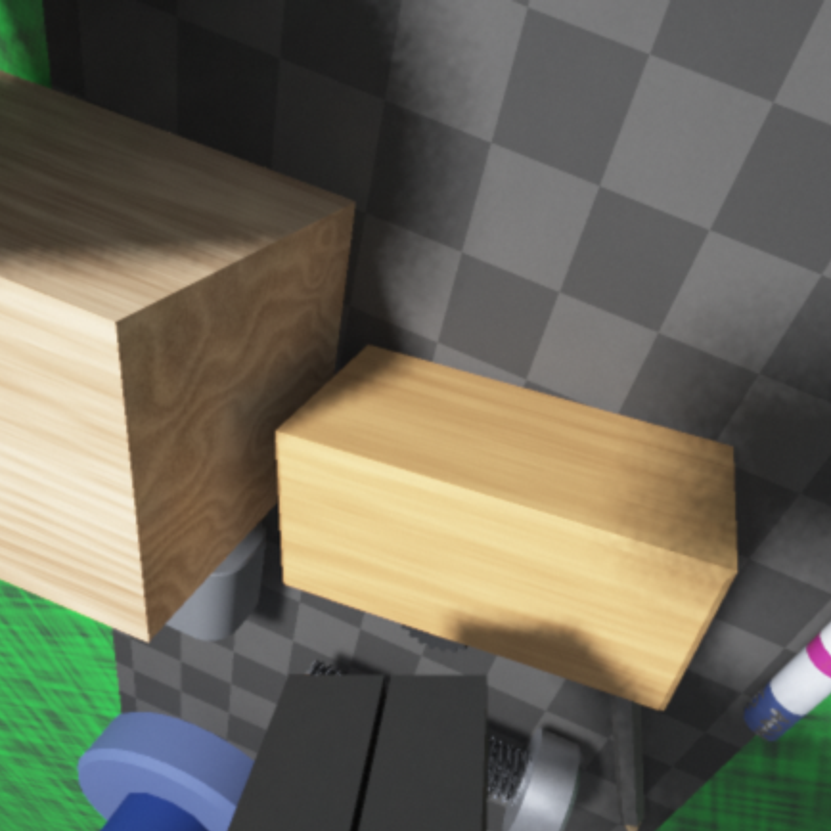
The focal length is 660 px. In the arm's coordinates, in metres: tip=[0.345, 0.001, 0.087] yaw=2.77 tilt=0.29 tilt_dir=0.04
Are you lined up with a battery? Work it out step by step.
Battery: at (818, 669)
Where the gripper would land: (466, 562)
Error right in the image ≈ 0.071 m
Error up in the image ≈ -0.042 m
Image right, in the arm's axes = (cos(yaw), sin(yaw)) = (cos(2.77), sin(2.77)) = (-0.932, 0.363)
Image up, in the arm's axes = (-sin(yaw), cos(yaw)) = (-0.363, -0.932)
Move = error right × image right + error up × image up = 0.071 × (-0.932, 0.363) + (-0.042) × (-0.363, -0.932) = (-0.051, 0.065) m
Target = tip + move = (0.345, 0.001) + (-0.051, 0.065) = (0.294, 0.066) m
Distance to move = √((-0.051)² + 0.065²) = 0.083 m
Lined up (within 0.02 m)? 0.083 ≥ 0.02, so no
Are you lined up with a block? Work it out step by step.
Block: at (510, 521)
Where the gripper would land: (466, 562)
Error right in the image ≈ 0.007 m
Error up in the image ≈ 0.011 m
Image right, in the arm's axes = (cos(yaw), sin(yaw)) = (cos(2.77), sin(2.77)) = (-0.932, 0.363)
Image up, in the arm's axes = (-sin(yaw), cos(yaw)) = (-0.363, -0.932)
Move = error right × image right + error up × image up = 0.007 × (-0.932, 0.363) + 0.011 × (-0.363, -0.932) = (-0.011, -0.008) m
Target = tip + move = (0.345, 0.001) + (-0.011, -0.008) = (0.334, -0.007) m
Distance to move = √((-0.011)² + (-0.008)²) = 0.014 m
Lined up (within 0.02 m)? 0.014 < 0.02, so yes
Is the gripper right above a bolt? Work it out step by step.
Bolt: at (529, 782)
Where the gripper would land: (466, 562)
Error right in the image ≈ 0.008 m
Error up in the image ≈ -0.095 m
Image right, in the arm's axes = (cos(yaw), sin(yaw)) = (cos(2.77), sin(2.77)) = (-0.932, 0.363)
Image up, in the arm's axes = (-sin(yaw), cos(yaw)) = (-0.363, -0.932)
Move = error right × image right + error up × image up = 0.008 × (-0.932, 0.363) + (-0.095) × (-0.363, -0.932) = (0.027, 0.091) m
Target = tip + move = (0.345, 0.001) + (0.027, 0.091) = (0.372, 0.092) m
Distance to move = √(0.027² + 0.091²) = 0.095 m
Lined up (within 0.02 m)? 0.095 ≥ 0.02, so no
